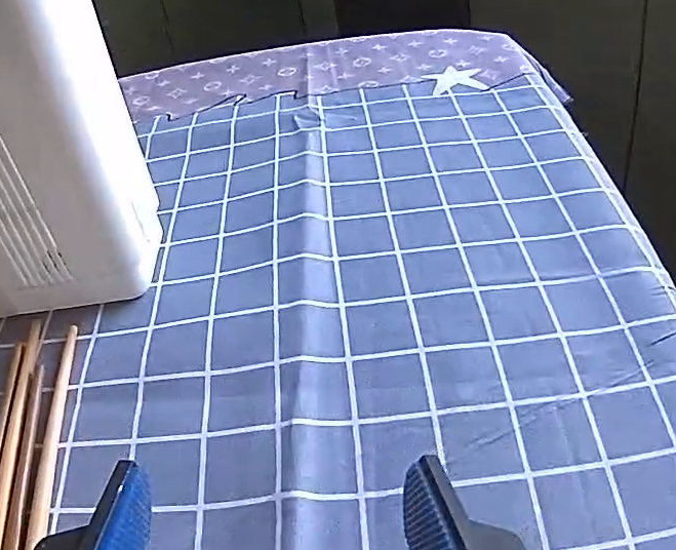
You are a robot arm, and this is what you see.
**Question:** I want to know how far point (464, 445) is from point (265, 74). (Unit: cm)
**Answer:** 31.0 cm.

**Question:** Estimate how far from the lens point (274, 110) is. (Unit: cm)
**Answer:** 37.2 cm.

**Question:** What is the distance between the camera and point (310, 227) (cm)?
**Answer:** 27.9 cm.

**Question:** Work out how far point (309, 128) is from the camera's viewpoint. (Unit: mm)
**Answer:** 347 mm.

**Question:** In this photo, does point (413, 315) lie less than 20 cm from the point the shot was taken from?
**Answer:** Nope.

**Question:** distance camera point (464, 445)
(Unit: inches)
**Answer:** 7.6 in.

